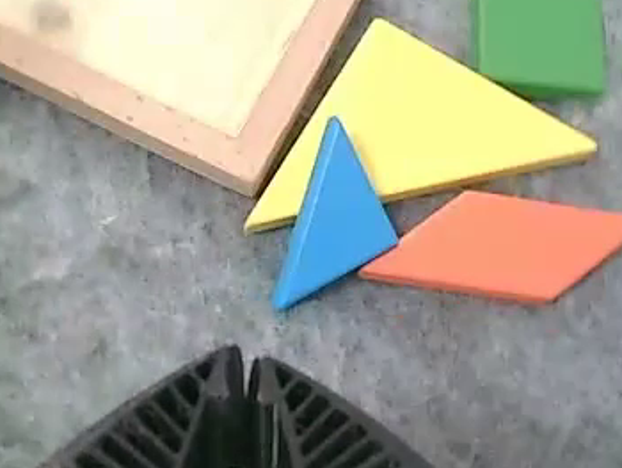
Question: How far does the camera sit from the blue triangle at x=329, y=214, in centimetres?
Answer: Around 19.7 centimetres.

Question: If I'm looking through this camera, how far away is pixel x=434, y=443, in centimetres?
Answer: Around 19.1 centimetres.

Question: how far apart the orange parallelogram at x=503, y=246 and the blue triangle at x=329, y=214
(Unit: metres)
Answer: Around 0.045 metres.

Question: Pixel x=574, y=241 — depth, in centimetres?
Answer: Around 20.3 centimetres.

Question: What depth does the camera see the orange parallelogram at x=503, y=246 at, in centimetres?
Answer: Around 20.1 centimetres.

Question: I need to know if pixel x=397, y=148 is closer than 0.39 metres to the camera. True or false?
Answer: True.

